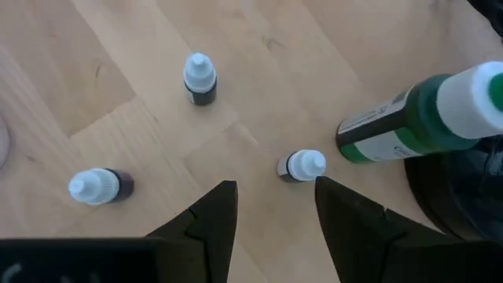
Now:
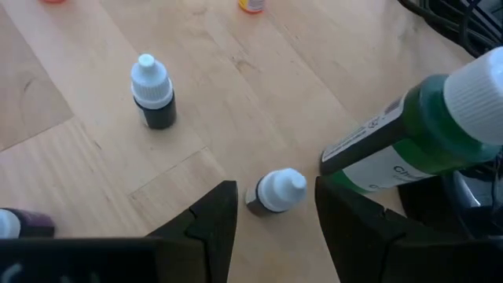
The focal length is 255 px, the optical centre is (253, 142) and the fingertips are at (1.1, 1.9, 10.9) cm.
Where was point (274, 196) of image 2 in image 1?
[300, 170]
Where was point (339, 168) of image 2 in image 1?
[352, 142]
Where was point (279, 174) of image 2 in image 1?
[304, 153]
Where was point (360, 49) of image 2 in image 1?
[386, 22]
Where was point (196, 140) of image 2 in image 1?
[233, 114]
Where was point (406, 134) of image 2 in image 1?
[405, 124]
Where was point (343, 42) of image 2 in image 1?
[369, 15]
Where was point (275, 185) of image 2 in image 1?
[301, 162]
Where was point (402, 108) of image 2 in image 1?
[405, 103]
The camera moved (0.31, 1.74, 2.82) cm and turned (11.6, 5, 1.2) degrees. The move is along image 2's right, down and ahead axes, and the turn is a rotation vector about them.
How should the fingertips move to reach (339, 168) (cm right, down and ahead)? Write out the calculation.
Same point in image 1: (352, 142)
Lens distortion: small
Corrected for the turn = (352, 142) rotated by (-11.6, -5, -1.2) degrees = (329, 192)
Disparity in y = 192 - 168 = 24 px
Pixels from centre = 192 - 142 = 50 px
Depth = (focal length × move down - pixels from centre × move ahead) / disparity = (255 × 1.74 - 50 × 2.82) / 24 = (443.7 - 141) / 24 = 302.7 / 24 = 12.6 cm
Right of the camera = (x - centre x) × depth / focal length = (339 - 253) × 12.6 / 255 = 4.2 cm
Down from the camera = (y - centre y) × depth / focal length = (168 - 142) × 12.6 / 255 = 1.3 cm
From the fingertips = (right, down, depth) - fingertips = (4.2, 1.3, 12.6) - (1.1, 1.9, 10.9) = (3.1, -0.6, 1.7) cm
Would the fingertips close on that exact spot? no
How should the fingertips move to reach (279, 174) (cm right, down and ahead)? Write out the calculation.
Same point in image 1: (304, 153)
Lens distortion: small
Corrected for the turn = (304, 153) rotated by (-11.6, -5, -1.2) degrees = (283, 205)
Disparity in y = 205 - 174 = 31 px
Pixels from centre = 205 - 142 = 63 px
Depth = (focal length × move down - pixels from centre × move ahead) / disparity = (255 × 1.74 - 63 × 2.82) / 31 = (443.7 - 177.66) / 31 = 266.04 / 31 = 8.6 cm
Right of the camera = (x - centre x) × depth / focal length = (279 - 253) × 8.6 / 255 = 0.9 cm
Down from the camera = (y - centre y) × depth / focal length = (174 - 142) × 8.6 / 255 = 1.1 cm
From the fingertips = (right, down, depth) - fingertips = (0.9, 1.1, 8.6) - (1.1, 1.9, 10.9) = (-0.2, -0.8, -2.3) cm
Would the fingertips close on that exact spot? maybe
